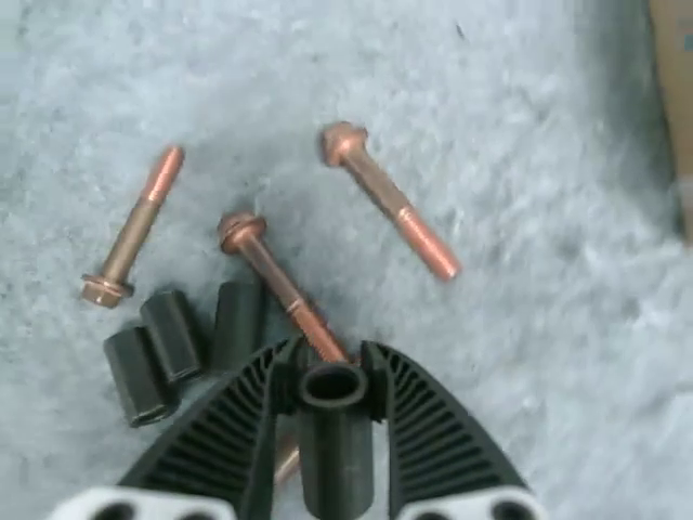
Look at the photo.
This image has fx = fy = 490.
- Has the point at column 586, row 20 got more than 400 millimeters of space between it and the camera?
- no
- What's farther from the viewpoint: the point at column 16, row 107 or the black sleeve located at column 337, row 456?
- the point at column 16, row 107
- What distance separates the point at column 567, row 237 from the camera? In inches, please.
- approximately 6.8 inches
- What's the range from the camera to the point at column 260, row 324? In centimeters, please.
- approximately 17.9 centimeters
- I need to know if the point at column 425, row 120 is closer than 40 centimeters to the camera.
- yes
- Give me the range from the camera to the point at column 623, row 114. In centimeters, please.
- approximately 18.1 centimeters
